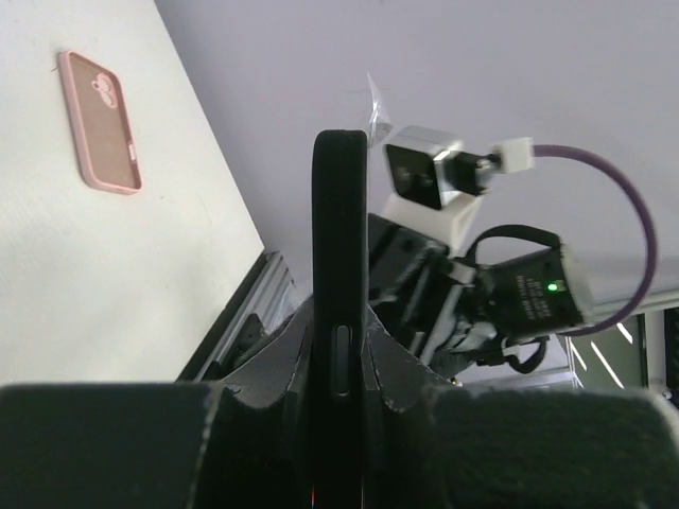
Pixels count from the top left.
The spot at (569,36) has a depth from the camera of 619 mm.
In this image, the depth of the spot at (72,186) is roughly 404 mm.
The straight-line distance between the spot at (422,97) and the spot at (310,279) is 417 mm.
Along the camera's viewing axis, the spot at (509,106) is 677 mm out.
